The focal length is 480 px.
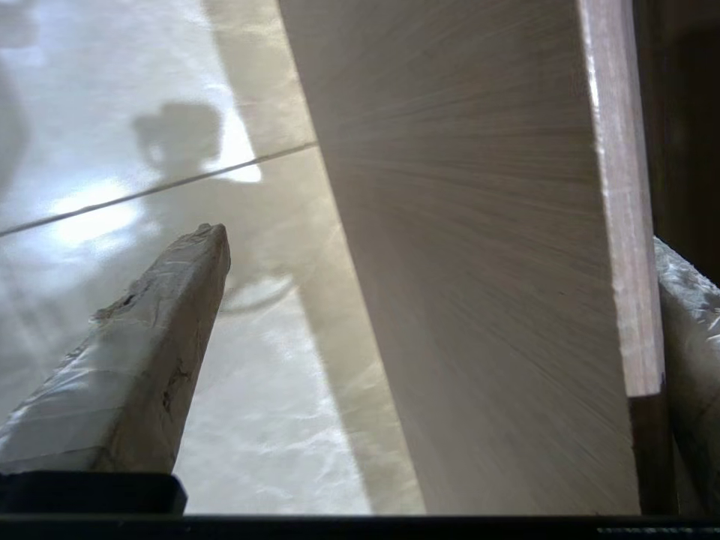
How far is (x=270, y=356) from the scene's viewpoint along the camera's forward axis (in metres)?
0.54

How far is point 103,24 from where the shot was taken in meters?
0.44

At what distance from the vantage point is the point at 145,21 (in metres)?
0.45

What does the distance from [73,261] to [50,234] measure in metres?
0.03

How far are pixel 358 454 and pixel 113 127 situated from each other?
17.18 inches

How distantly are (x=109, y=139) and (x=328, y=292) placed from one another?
0.851 ft

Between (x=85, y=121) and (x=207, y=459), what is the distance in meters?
0.37

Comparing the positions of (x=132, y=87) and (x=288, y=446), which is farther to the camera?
(x=288, y=446)

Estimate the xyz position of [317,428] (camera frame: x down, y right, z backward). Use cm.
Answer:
(18.4, -4.8, -56.3)

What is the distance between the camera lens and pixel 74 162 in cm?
46.3

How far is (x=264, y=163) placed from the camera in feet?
1.63

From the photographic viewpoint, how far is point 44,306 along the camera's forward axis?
0.48 metres

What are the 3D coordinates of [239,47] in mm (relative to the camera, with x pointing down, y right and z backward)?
(-211, -114, -470)

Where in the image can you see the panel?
(496, 225)

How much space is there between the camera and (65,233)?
475 millimetres

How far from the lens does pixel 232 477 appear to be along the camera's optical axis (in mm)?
551
